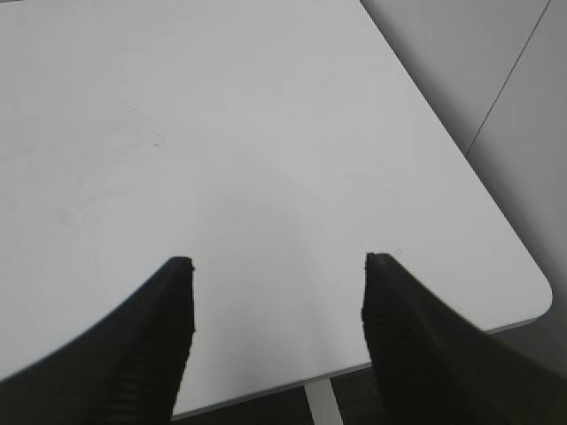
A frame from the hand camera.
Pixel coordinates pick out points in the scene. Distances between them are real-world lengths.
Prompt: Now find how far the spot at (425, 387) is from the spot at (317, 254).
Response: 30.9 cm

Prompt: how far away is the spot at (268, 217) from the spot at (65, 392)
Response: 34.6 cm

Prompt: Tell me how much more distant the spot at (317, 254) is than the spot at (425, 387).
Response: 30.9 cm

